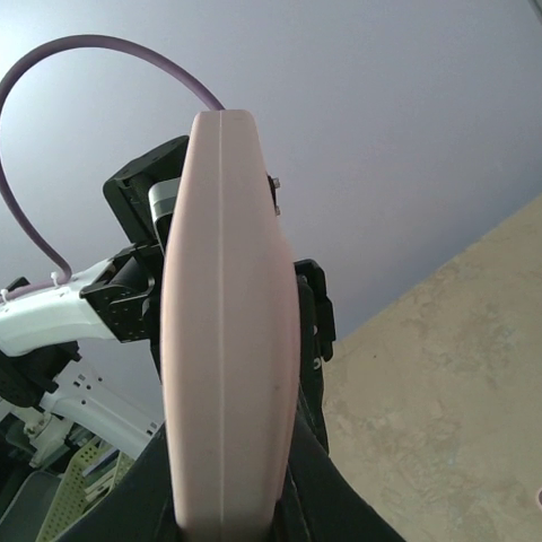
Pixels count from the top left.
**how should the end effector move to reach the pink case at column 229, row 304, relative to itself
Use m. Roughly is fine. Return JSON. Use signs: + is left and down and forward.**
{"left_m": 0.00, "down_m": -0.04, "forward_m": -0.03}

